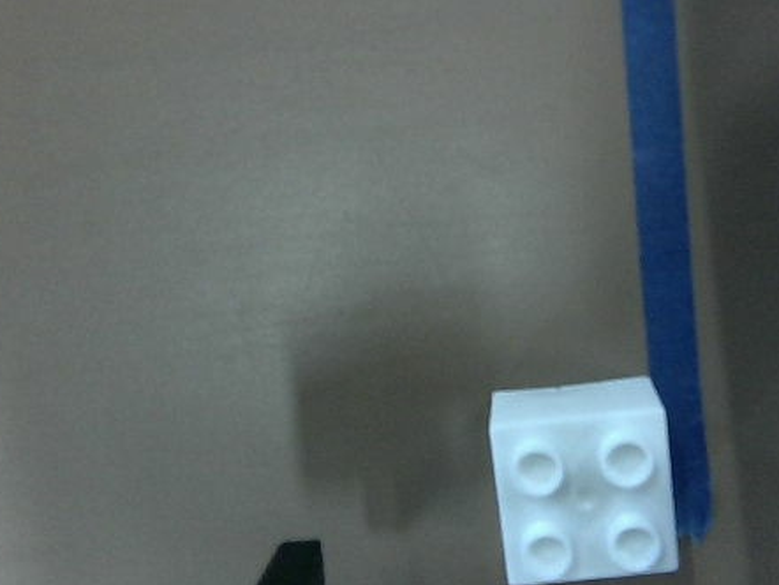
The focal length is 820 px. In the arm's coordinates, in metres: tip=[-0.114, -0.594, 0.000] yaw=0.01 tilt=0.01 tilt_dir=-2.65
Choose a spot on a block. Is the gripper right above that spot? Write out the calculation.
Block: at (584, 481)
Going straight down, the gripper lands at: (577, 548)
Error right in the image ≈ 0.001 m
Error up in the image ≈ 0.017 m
Image right, in the arm's axes = (cos(yaw), sin(yaw)) = (cos(0.01), sin(0.01)) = (1.000, 0.010)
Image up, in the arm's axes = (-sin(yaw), cos(yaw)) = (-0.010, 1.000)
Move = error right × image right + error up × image up = 0.001 × (1.000, 0.010) + 0.017 × (-0.010, 1.000) = (0.001, 0.017) m
New position = tip + move = (-0.114, -0.594) + (0.001, 0.017) = (-0.113, -0.577) m
Distance to move = √(0.001² + 0.017²) = 0.017 m
Lined up (within 0.02 m)? 0.017 < 0.02, so yes
